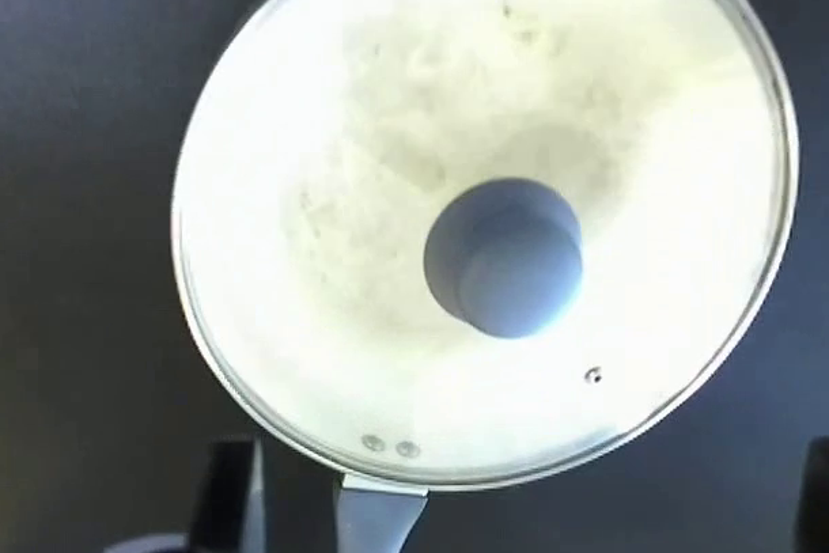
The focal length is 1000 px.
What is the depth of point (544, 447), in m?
0.51
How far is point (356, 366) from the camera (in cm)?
47.9
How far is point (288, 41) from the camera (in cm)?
41.9
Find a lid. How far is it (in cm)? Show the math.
Pixel: (343, 165)
Edge pixels: (173, 194), (794, 194)
Span in the image = 794 − 173 = 621 px
Real span ≈ 27.0 cm
Depth = focal length × real span / span in the image = 1000 × 27.0 / 621 = 43.5 cm
